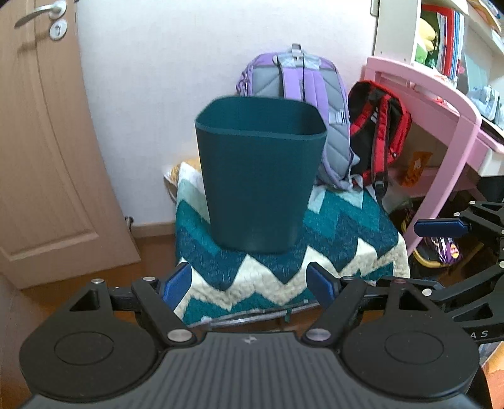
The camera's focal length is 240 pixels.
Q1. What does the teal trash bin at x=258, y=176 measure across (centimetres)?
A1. 19.7 centimetres

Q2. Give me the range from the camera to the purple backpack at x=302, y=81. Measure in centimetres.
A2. 60.6 centimetres

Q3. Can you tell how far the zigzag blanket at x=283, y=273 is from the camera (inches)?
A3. 19.8 inches

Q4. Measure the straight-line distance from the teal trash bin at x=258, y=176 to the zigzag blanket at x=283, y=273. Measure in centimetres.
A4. 24.0 centimetres

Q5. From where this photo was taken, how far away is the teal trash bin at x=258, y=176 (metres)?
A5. 0.376 metres

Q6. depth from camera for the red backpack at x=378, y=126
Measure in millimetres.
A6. 637 millimetres

